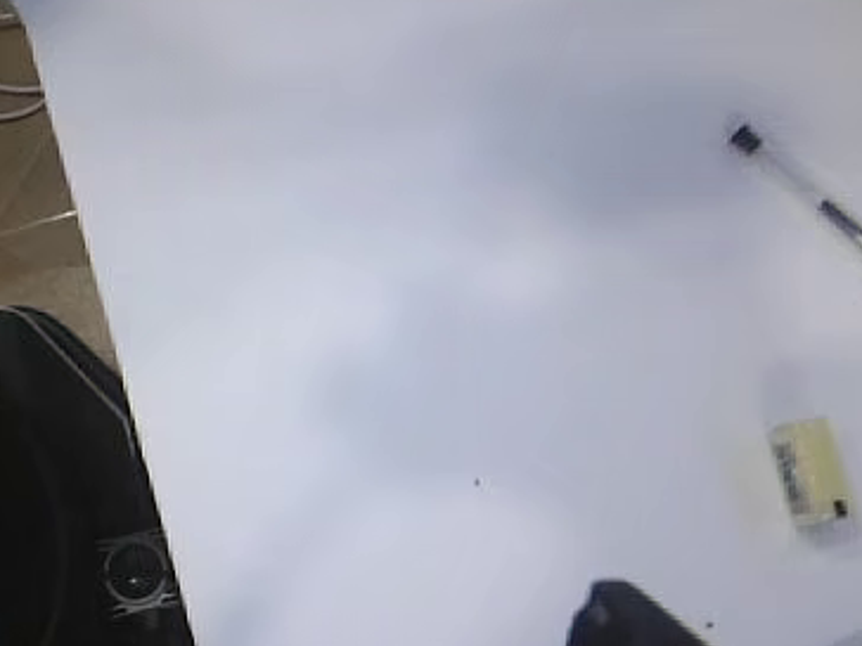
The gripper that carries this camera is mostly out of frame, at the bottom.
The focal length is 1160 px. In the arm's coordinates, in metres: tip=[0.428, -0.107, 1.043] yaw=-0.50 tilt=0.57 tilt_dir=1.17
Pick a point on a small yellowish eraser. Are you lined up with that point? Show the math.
Small yellowish eraser: at (808, 455)
Spot straight below the gripper: (311, 558)
Gap right in the image ≈ 0.153 m
Gap up in the image ≈ 0.031 m
Image right, in the arm's axes = (cos(yaw), sin(yaw)) = (cos(-0.50), sin(-0.50)) = (0.878, -0.479)
Image up, in the arm's axes = (-sin(yaw), cos(yaw)) = (0.479, 0.878)
Move = gap right × image right + gap up × image up = 0.153 × (0.878, -0.479) + 0.031 × (0.479, 0.878) = (0.149, -0.046) m
New position = tip + move = (0.428, -0.107) + (0.149, -0.046) = (0.577, -0.153) m
Distance to move = √(0.149² + (-0.046)²) = 0.156 m
Lined up (within 0.02 m)? 0.156 ≥ 0.02, so no
